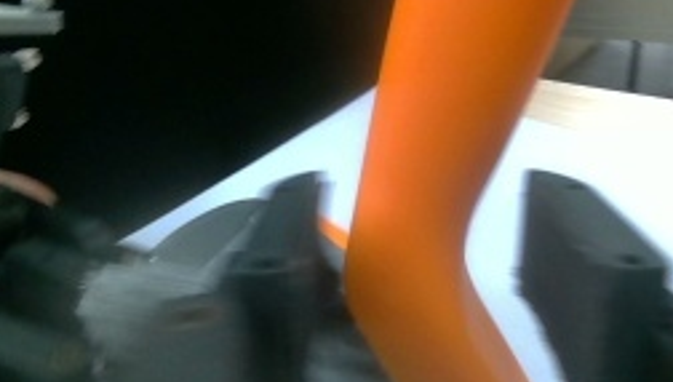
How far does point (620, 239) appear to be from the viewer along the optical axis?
0.07 meters

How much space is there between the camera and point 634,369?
7.1cm

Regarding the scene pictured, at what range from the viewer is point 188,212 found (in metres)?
0.50

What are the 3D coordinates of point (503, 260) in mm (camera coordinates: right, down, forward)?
(98, 41, 334)

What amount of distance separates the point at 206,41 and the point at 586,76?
1.35 metres

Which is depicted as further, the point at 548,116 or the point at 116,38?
the point at 116,38

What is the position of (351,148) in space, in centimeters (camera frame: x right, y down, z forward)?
(1.4, -3.8, 50.8)

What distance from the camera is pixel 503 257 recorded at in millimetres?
337

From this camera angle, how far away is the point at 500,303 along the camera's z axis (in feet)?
1.02

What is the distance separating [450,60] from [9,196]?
0.465ft

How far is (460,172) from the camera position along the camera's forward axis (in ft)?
0.27

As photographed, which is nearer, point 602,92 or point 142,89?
point 602,92

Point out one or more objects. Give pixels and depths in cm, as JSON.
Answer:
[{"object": "brush", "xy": [463, 169], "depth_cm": 8.2}, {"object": "orange handle", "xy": [476, 132], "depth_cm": 8.1}]

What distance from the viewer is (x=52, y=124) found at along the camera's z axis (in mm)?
636

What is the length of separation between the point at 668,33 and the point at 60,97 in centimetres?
133.8

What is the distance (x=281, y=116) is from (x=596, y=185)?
50.6cm

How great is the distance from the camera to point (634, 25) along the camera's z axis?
55.00 inches

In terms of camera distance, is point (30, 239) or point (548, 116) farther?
point (548, 116)
